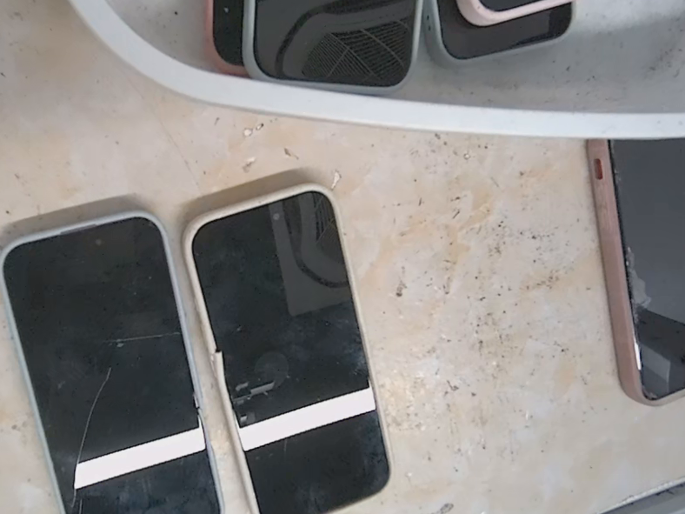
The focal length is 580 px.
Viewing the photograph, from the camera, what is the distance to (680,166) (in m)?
0.35

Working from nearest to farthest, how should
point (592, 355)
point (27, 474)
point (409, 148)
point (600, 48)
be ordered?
point (27, 474) < point (409, 148) < point (600, 48) < point (592, 355)

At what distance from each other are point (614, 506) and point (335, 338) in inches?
7.82

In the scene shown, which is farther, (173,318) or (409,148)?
(409,148)

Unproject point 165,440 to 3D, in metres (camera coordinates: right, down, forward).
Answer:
(-0.081, 0.079, 0.254)

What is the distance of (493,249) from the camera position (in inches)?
12.69

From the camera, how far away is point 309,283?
0.27 m

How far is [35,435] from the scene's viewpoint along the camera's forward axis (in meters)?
0.24

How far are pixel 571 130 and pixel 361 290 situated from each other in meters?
0.11

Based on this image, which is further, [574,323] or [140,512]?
[574,323]

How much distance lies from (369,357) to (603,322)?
134 mm

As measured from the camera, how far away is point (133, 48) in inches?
6.58

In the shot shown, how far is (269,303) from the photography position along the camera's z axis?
0.27 metres

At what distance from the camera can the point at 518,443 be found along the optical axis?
34.2 centimetres

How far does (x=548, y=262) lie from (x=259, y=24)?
193 mm

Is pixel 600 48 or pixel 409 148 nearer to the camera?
pixel 409 148

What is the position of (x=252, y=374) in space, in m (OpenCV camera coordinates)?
(-0.043, 0.051, 0.268)

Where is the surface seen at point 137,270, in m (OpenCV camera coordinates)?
(-0.089, 0.006, 0.240)

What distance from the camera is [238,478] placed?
11.05 inches

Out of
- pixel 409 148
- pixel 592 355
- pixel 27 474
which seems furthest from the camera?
pixel 592 355

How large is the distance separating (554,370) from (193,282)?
0.20 metres

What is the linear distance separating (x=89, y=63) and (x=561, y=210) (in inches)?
9.59

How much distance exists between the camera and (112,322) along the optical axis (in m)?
0.24
